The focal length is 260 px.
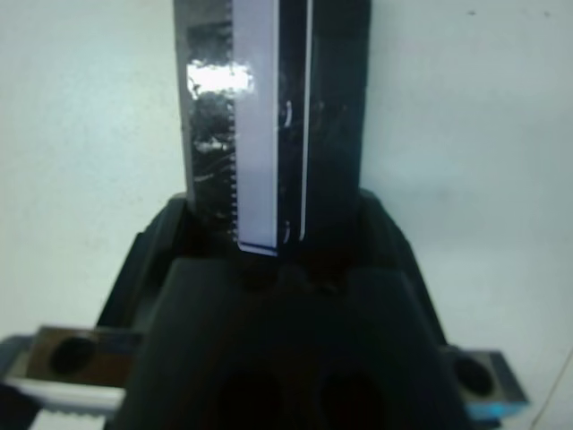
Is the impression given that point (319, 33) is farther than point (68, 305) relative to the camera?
No

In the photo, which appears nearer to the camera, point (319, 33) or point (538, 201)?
point (319, 33)

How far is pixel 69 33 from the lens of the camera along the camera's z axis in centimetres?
9.5

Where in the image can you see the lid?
[255,134]

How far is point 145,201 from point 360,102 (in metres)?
0.090

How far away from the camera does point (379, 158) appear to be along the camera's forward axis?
112mm

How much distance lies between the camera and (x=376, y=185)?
0.115 m

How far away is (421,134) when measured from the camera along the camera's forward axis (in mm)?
111

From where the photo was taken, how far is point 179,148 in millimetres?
106

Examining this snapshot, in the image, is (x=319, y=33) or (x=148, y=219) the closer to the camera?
(x=319, y=33)

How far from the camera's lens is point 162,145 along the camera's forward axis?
0.347ft

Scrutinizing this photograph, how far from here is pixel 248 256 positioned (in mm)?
92

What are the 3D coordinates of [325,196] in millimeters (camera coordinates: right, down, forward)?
(18, -7, 88)

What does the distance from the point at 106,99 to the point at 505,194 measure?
17.3 cm

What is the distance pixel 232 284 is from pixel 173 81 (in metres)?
0.086

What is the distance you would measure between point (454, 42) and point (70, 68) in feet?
0.491

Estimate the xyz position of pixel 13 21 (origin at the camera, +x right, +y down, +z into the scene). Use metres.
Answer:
(-0.095, -0.073, 0.092)

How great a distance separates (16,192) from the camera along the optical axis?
4.17 inches
